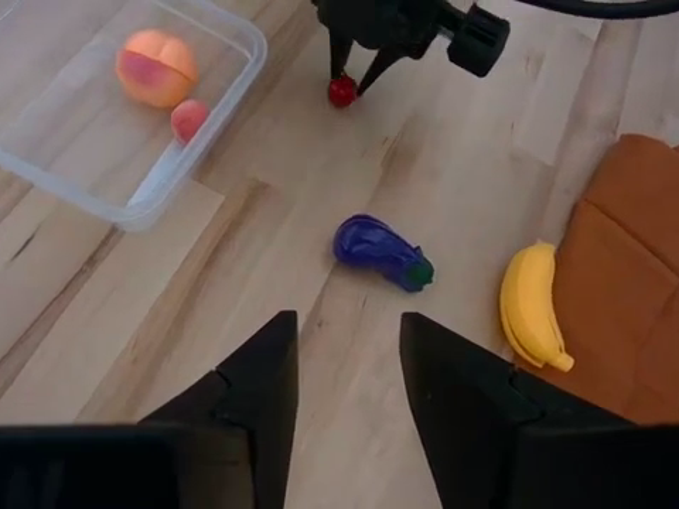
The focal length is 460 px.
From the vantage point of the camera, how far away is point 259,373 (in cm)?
7.2

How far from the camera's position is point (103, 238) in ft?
0.959

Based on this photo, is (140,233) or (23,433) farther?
(140,233)

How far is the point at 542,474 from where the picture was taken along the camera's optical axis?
0.055m

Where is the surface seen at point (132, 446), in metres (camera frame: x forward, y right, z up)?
(0.034, -0.016, -0.015)

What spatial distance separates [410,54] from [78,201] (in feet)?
0.827

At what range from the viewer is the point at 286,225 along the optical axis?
1.083ft

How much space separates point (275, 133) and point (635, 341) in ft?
1.062

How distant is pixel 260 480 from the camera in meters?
0.063

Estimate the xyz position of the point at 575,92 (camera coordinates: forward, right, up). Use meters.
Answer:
(0.467, 0.232, 0.160)

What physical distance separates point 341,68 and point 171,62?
133 mm

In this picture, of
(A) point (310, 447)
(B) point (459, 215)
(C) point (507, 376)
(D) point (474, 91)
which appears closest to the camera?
(C) point (507, 376)

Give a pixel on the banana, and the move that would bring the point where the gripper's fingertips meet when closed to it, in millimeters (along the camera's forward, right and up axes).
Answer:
(531, 306), offset (218, 130, -16)

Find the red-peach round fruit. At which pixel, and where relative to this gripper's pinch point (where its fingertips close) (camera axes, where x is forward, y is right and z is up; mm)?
(157, 67), offset (189, -125, 146)

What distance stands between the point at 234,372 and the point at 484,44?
11.75 inches

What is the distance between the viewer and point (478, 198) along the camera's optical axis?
38.5 cm

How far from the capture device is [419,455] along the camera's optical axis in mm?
298

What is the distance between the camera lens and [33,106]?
0.311m

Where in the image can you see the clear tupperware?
(65,105)
